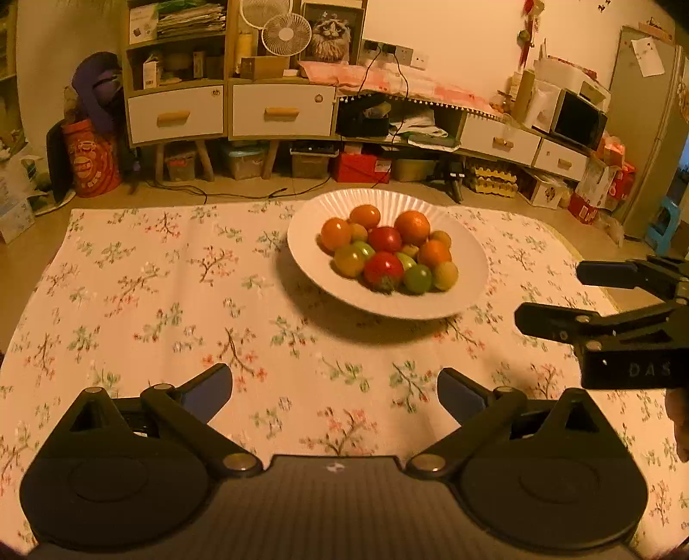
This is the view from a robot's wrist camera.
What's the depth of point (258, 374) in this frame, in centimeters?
Its depth is about 24.0 cm.
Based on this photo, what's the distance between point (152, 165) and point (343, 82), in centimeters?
I get 81.0 cm.
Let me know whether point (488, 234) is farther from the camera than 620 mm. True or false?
False.
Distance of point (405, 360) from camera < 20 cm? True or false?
False.
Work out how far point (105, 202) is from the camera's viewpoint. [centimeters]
About 99.7 cm from the camera.
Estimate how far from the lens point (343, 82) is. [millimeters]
The depth is 953 mm.
